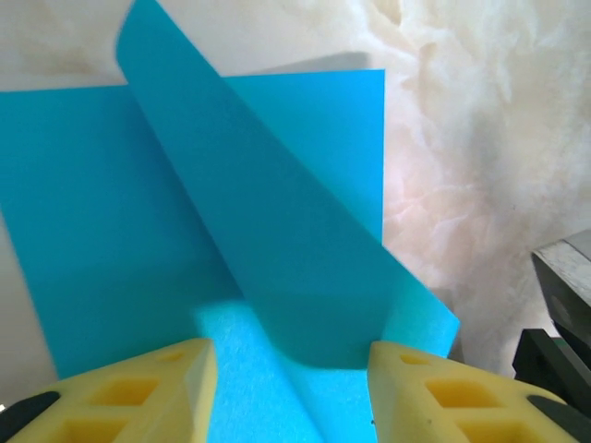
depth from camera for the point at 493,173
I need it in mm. approx. 151 mm
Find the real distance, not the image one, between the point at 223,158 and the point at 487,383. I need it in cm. approx. 7.0 cm
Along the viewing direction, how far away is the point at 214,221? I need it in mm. approx. 84 mm
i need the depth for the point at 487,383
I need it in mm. approx. 68 mm
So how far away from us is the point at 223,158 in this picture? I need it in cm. approx. 8.1 cm
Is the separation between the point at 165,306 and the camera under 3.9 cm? no
